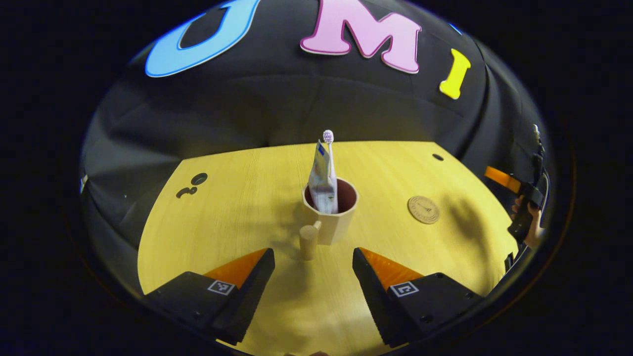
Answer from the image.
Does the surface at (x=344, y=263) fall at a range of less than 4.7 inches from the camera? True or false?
false

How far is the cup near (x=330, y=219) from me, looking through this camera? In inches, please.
7.1 inches

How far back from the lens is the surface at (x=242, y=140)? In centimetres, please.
40.4 centimetres

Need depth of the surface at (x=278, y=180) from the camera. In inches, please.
13.8 inches

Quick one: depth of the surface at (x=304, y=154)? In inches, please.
17.3 inches

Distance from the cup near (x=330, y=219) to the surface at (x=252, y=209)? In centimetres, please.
17.3 centimetres

